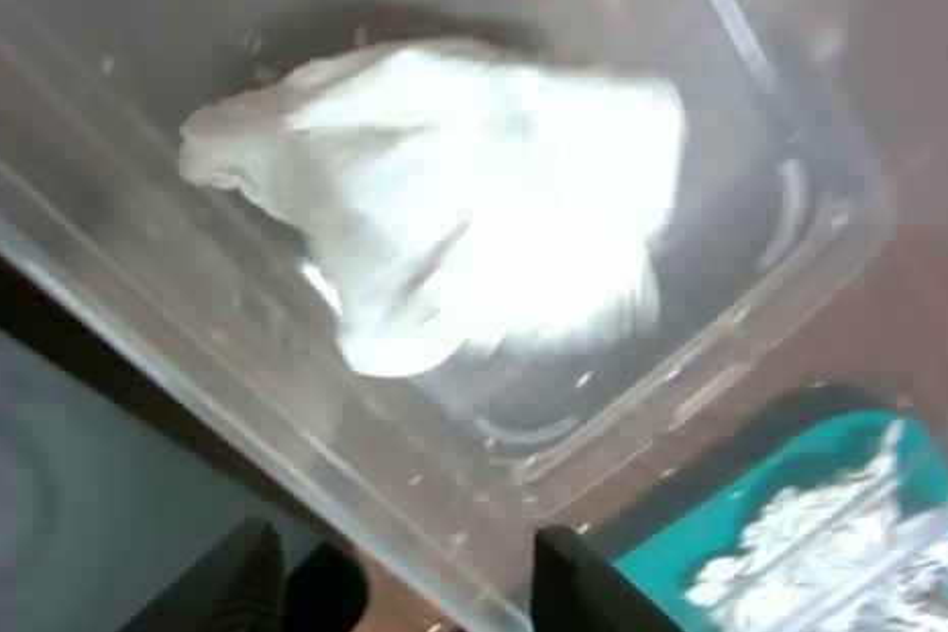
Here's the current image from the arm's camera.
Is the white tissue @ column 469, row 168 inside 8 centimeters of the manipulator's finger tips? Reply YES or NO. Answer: NO
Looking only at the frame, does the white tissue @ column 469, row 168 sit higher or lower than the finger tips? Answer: higher
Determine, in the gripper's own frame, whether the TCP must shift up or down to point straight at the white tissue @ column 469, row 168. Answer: up
